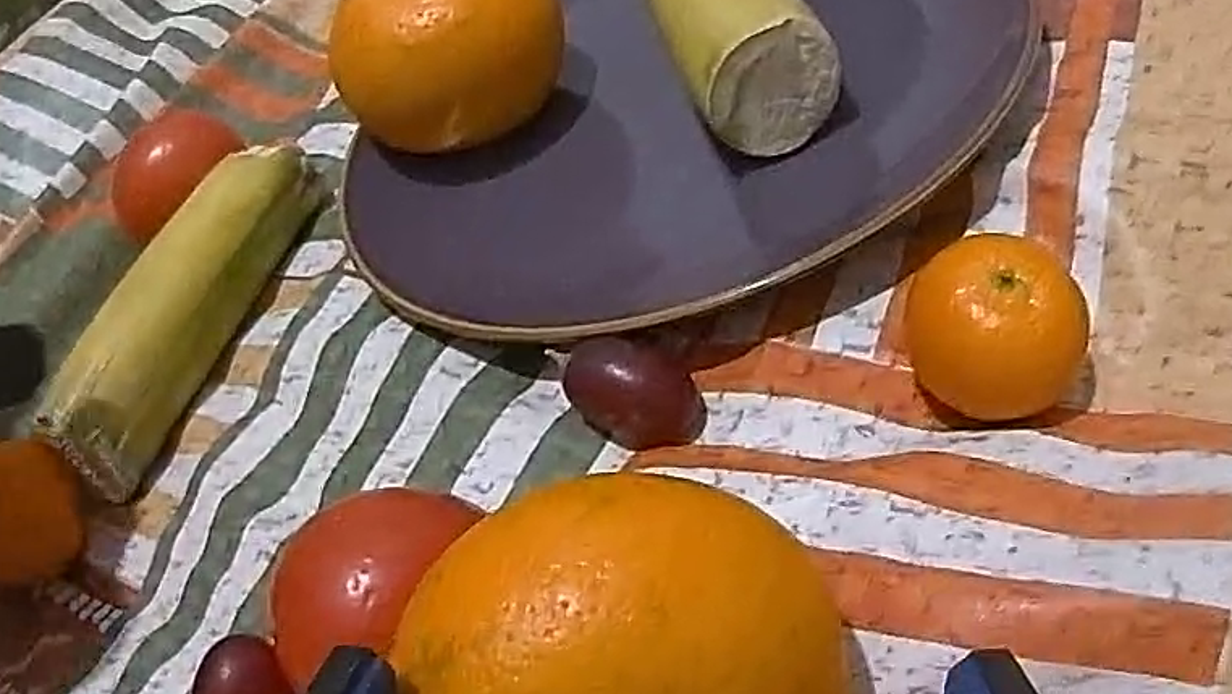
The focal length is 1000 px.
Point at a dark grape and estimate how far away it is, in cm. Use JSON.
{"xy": [634, 389], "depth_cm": 19.1}
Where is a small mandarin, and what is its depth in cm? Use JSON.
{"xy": [998, 327], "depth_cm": 16.3}
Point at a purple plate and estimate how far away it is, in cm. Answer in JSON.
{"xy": [857, 0], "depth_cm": 25.0}
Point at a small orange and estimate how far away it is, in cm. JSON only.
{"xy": [25, 510], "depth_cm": 20.8}
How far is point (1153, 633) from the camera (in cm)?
13.6
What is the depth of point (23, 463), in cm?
21.1
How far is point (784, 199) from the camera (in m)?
0.221
